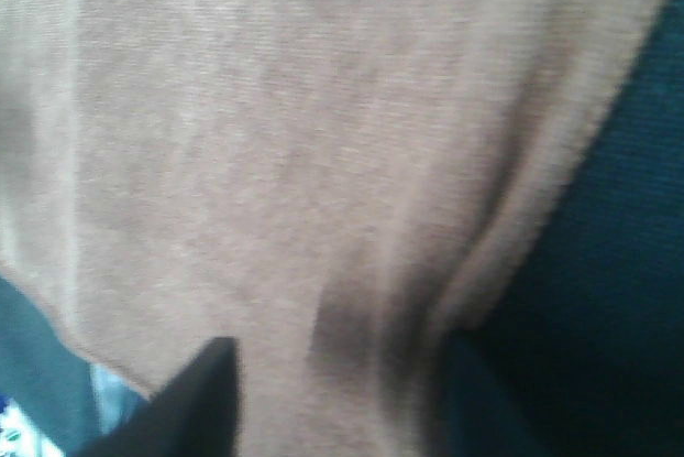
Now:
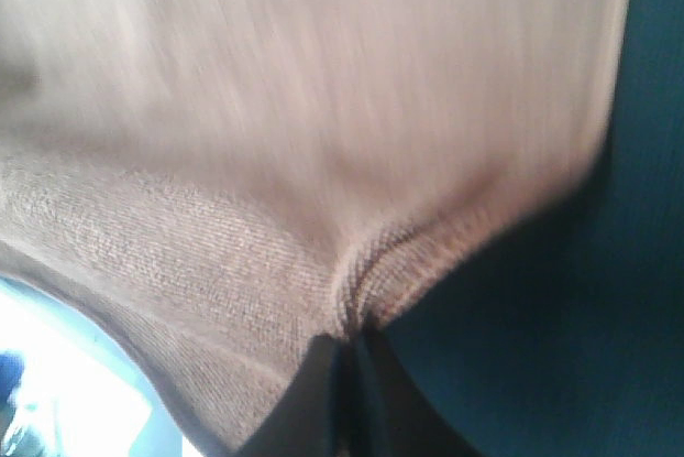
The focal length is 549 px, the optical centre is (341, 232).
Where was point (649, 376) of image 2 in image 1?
out of view
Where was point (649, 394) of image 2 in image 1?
out of view
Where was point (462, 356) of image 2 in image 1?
out of view
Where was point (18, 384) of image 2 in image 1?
[4, 407]
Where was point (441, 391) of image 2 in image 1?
out of view
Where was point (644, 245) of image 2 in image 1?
out of view
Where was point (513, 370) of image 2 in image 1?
out of view
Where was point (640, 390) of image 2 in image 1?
out of view
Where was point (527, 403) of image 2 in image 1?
out of view
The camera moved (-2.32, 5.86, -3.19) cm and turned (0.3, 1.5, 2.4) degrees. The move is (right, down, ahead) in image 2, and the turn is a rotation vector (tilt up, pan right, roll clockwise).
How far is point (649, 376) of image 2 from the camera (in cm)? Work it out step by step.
Same point in image 1: out of view, so can't triangulate
Estimated depth ~ 14.5 cm
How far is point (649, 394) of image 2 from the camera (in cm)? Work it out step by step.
Same point in image 1: out of view, so can't triangulate
Estimated depth ~ 14.6 cm
